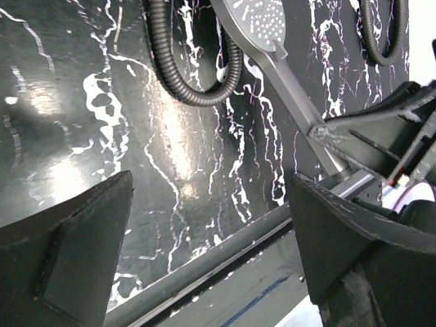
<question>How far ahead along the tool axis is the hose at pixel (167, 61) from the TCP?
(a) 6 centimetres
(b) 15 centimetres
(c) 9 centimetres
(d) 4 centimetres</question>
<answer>(b) 15 centimetres</answer>
